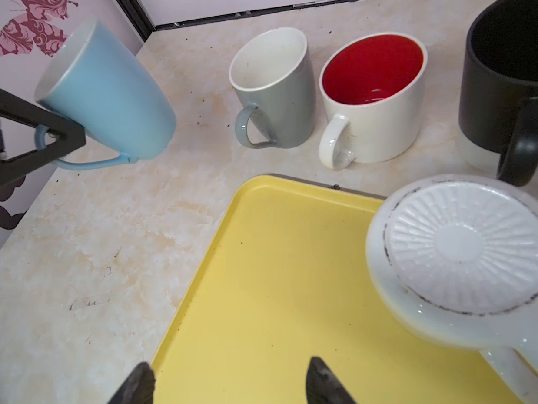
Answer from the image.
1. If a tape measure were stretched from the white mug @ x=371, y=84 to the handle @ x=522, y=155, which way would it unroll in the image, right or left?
Right.
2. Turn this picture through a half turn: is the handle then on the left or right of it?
Left.
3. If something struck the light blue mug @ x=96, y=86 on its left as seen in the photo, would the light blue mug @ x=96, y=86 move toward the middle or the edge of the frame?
The middle.
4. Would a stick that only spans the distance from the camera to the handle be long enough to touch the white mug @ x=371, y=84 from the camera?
No.
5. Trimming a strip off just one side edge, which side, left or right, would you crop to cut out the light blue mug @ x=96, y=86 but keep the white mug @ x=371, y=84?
Left.
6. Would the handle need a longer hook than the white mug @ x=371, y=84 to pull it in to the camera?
No.
